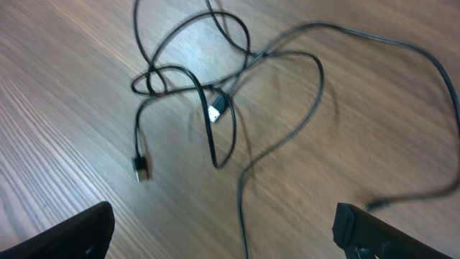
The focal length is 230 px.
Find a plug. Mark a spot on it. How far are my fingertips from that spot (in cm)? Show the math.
Where the fingertips would meet: pixel (227, 214), depth ≈ 9.5 cm
Plug: pixel (139, 160), depth ≈ 26.7 cm
Forward = object depth - fingertip depth = 26.7 - 9.5 = 17.2 cm
Right of the fingertips ≈ -10.1 cm
Down from the fingertips ≈ 0.2 cm
Total distance = √(forward² + right² + down²) = √(17.2² + (-10.1)² + 0.2²) = 19.9 cm
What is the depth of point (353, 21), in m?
0.241
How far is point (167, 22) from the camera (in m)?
0.292
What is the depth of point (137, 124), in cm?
28.2
